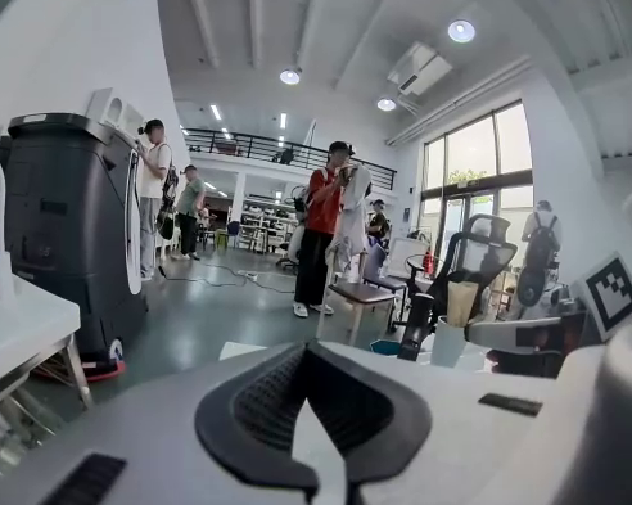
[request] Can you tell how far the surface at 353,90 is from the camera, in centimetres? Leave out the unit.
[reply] 507.0
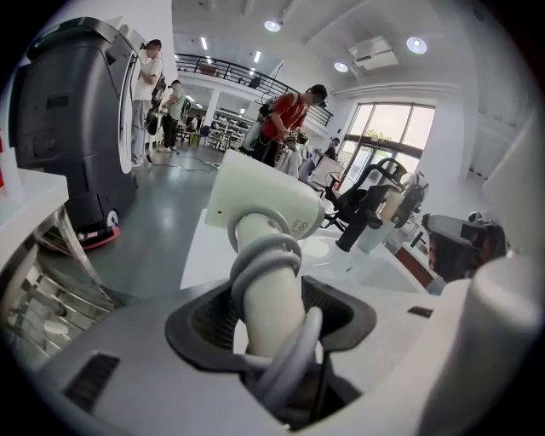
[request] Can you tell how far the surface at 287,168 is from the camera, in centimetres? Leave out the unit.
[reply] 116.4
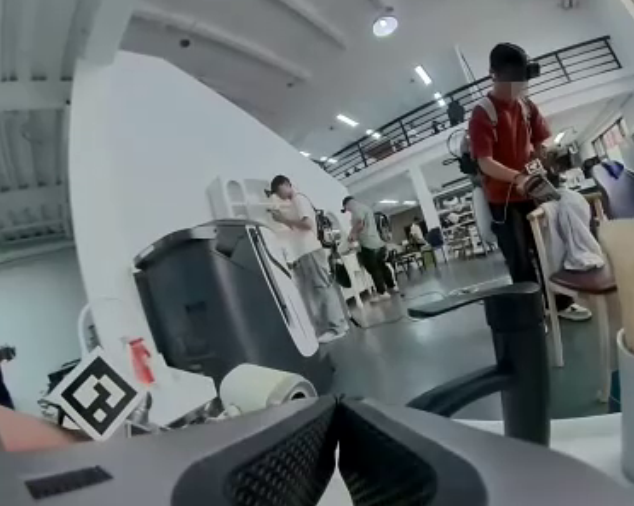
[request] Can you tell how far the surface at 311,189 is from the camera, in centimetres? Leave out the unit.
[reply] 379.9
